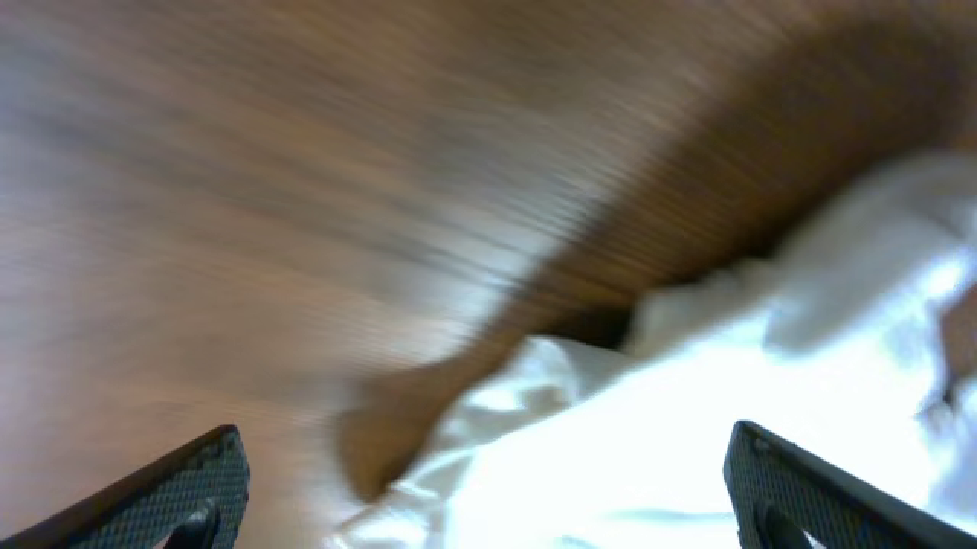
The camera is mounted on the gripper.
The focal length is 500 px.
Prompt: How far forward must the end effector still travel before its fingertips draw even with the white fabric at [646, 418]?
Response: 1.4 inches.

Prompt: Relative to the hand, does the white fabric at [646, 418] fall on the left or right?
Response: Right.

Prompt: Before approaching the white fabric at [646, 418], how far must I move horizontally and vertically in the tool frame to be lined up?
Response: 1.7 inches right; 0.9 inches down.

